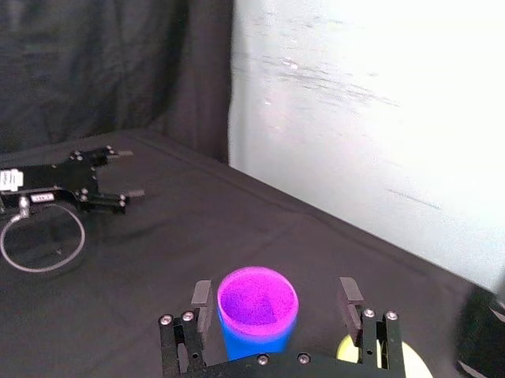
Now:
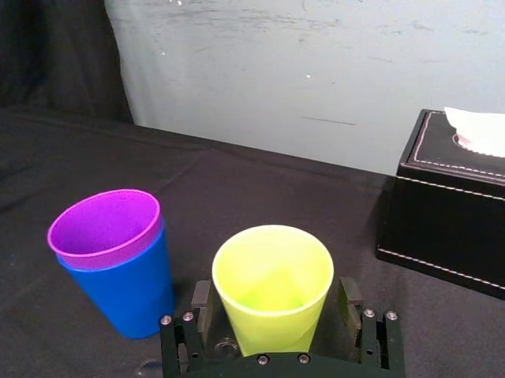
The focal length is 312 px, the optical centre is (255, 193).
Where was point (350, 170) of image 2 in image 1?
[435, 267]
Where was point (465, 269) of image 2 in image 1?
out of view
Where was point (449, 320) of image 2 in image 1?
out of view
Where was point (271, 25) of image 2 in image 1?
[376, 103]
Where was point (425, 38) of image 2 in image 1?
out of view
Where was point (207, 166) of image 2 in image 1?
[302, 231]
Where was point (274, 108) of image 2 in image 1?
[361, 174]
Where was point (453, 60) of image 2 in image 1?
out of view
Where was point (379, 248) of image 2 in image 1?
[460, 363]
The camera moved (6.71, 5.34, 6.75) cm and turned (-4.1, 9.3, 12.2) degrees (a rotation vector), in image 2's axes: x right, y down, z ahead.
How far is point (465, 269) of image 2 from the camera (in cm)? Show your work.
In image 1: out of view, so can't triangulate
Estimated depth ~ 23.6 cm
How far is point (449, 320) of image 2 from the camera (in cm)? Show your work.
In image 1: out of view, so can't triangulate
Estimated depth ~ 22.2 cm
